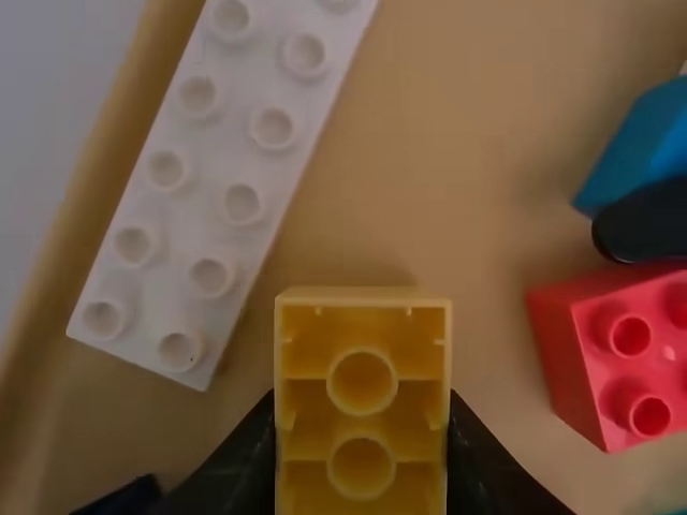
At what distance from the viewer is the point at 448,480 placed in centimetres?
7.7

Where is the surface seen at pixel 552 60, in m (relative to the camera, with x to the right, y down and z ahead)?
(0.048, -0.048, 0.099)

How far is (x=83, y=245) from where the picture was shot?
0.293ft

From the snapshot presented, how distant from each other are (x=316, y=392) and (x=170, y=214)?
0.047 metres

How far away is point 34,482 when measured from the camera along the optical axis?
0.319 ft

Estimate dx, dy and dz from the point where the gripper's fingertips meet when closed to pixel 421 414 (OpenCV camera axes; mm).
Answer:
(12, -6, -16)

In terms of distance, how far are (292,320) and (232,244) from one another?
0.073 feet

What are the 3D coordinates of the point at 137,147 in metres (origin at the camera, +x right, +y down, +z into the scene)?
(-0.046, -0.025, 0.090)

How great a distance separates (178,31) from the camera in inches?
3.50

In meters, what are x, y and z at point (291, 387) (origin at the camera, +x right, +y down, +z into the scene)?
(-0.012, 0.024, 0.079)

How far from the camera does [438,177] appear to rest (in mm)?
99

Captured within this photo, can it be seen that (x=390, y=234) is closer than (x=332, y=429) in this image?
No

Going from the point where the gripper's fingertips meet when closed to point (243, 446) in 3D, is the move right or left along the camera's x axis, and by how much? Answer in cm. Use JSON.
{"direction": "left", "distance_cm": 1.8}

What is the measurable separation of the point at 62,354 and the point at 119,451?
2.6 cm

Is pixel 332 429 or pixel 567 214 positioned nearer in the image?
pixel 332 429

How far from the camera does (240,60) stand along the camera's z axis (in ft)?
0.280

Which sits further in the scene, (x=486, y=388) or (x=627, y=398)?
(x=486, y=388)

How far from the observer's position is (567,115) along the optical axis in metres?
0.100

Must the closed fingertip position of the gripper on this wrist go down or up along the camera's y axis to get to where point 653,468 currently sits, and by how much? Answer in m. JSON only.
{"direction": "down", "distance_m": 0.018}

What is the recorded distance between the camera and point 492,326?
0.102 m

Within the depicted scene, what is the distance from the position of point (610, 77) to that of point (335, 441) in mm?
104

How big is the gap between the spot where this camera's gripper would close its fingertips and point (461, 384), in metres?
0.027

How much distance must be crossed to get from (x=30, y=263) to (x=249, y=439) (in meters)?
0.068

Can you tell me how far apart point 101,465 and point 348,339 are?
71mm

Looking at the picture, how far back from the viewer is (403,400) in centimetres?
7.9
